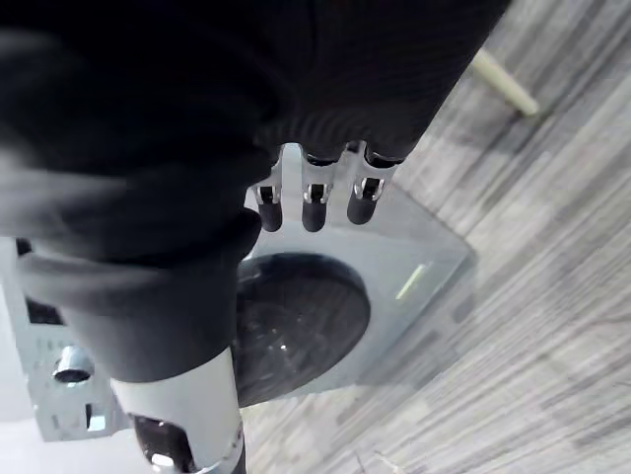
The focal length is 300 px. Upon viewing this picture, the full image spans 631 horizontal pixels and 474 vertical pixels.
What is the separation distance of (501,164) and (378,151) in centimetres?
70.7

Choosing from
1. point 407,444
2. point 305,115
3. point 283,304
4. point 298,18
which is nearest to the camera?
point 298,18

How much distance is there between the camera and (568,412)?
0.551 meters

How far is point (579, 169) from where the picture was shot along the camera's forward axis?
1.769 feet

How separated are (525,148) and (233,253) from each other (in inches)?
29.56

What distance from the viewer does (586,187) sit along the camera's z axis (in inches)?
20.93

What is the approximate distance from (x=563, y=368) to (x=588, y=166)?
0.377m

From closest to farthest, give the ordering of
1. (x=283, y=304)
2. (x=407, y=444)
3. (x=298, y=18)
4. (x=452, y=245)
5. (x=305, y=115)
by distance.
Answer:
(x=298, y=18) < (x=305, y=115) < (x=283, y=304) < (x=452, y=245) < (x=407, y=444)

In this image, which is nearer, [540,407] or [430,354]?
[540,407]

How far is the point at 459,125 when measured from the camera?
735 millimetres

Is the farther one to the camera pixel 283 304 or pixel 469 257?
pixel 469 257

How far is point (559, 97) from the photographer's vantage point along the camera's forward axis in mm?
561

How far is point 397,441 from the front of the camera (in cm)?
91.7

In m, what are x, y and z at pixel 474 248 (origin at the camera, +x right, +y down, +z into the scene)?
(0.396, -0.003, 0.705)

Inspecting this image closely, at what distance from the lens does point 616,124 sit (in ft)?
1.609

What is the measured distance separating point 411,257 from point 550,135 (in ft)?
1.185

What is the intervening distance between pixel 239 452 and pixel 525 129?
0.766 meters

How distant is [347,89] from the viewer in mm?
62

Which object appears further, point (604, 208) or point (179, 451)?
point (604, 208)

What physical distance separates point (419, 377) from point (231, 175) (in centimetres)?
93.5

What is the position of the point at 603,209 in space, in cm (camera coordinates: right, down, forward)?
(51.6, -7.0, 51.1)

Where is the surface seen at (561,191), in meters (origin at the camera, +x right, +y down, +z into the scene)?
(0.485, -0.112, 0.565)

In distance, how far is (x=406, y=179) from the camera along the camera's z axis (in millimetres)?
873
